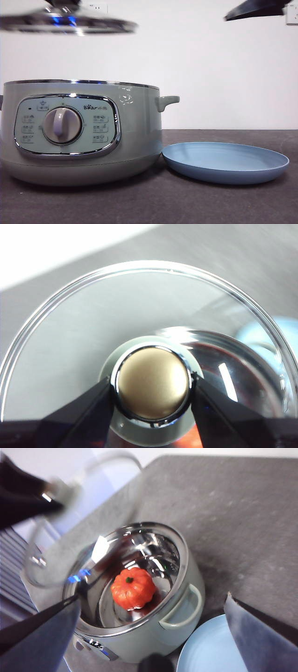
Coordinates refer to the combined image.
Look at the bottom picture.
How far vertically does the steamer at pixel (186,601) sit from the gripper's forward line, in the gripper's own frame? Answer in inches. down by 3.8 inches
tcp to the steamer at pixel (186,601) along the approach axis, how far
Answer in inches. 5.8 inches
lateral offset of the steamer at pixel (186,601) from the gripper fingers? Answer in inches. right by 2.0 inches
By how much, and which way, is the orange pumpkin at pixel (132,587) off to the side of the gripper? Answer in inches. left by 1.4 inches
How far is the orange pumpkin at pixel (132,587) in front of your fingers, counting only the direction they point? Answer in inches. 8.3 inches
